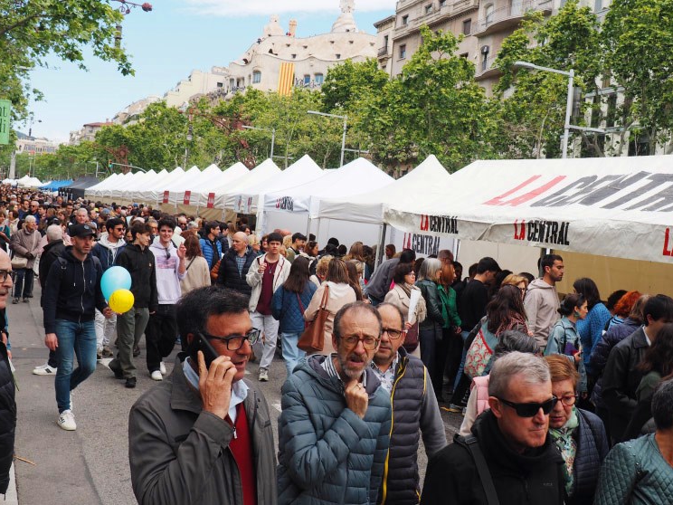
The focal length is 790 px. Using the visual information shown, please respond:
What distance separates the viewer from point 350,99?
51.1 meters

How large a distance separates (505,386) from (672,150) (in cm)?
3293

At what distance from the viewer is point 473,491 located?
265 centimetres

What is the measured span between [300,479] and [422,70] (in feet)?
108

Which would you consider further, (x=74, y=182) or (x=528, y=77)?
(x=74, y=182)

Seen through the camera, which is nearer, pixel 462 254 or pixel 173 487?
pixel 173 487

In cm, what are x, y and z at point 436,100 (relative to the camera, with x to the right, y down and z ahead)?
(450, -682, 3525)

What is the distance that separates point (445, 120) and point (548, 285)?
2783 centimetres

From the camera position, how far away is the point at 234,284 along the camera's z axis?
11403 millimetres

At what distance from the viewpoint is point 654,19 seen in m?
26.4

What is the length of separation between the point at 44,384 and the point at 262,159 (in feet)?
159

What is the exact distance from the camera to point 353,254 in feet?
42.2

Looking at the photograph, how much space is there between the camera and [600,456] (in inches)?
145

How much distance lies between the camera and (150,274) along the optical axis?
31.4 feet

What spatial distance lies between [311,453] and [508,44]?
3526 centimetres

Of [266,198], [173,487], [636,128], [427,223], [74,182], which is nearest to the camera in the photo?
[173,487]

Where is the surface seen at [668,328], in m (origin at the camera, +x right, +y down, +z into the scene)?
(2.05, 0.47, 4.79)

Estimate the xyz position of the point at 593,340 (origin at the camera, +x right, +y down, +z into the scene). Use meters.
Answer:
(2.72, 0.93, 8.21)

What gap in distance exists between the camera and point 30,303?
16.1 metres

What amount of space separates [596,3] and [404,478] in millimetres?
45878

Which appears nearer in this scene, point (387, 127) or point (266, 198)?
point (266, 198)

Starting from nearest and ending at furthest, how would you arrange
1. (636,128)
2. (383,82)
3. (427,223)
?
(427,223)
(636,128)
(383,82)

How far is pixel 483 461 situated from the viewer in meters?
2.70
